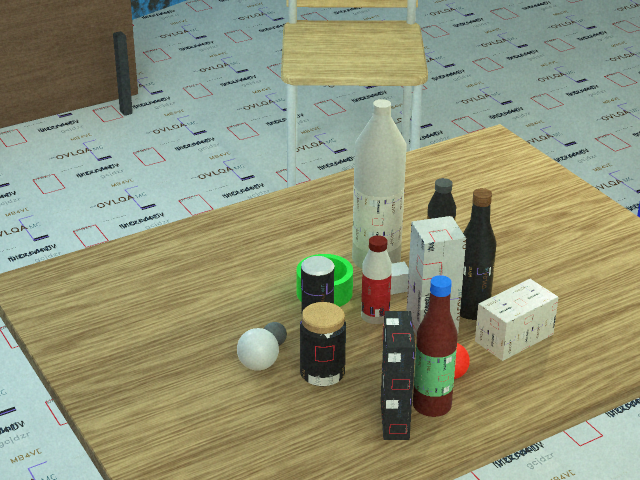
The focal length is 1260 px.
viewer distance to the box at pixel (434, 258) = 199 centimeters
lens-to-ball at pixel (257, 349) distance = 197 centimeters
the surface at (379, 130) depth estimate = 211 centimeters
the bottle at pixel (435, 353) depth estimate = 185 centimeters
